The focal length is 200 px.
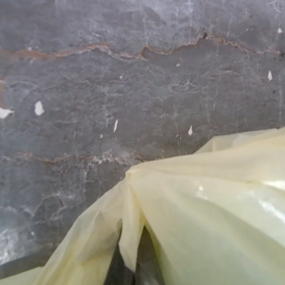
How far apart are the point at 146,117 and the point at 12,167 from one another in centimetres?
6.2

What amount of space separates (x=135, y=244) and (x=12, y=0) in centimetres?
10.3

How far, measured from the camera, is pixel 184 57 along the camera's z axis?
3.87 inches

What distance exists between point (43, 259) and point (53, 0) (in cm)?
10.6

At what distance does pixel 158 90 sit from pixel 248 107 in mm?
55

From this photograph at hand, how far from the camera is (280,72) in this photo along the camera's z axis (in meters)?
0.118

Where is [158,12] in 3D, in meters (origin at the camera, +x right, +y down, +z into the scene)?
(0.007, -0.058, 0.091)

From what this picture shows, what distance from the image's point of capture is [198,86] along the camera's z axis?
103 millimetres

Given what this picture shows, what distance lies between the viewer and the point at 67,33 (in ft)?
0.265

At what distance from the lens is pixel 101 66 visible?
0.286ft

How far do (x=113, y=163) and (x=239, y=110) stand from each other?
0.075 metres

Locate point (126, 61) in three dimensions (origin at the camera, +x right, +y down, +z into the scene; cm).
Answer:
(-0.8, -3.5, 9.0)

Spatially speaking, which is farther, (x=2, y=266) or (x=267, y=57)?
(x=267, y=57)

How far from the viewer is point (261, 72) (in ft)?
0.372

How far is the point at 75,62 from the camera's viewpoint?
84 mm

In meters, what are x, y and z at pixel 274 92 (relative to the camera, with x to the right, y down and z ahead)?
(0.077, -0.028, 0.118)

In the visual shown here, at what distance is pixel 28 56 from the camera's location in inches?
3.07

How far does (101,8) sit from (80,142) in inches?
2.23

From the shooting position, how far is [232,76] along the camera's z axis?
0.355 ft

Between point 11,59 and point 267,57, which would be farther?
point 267,57
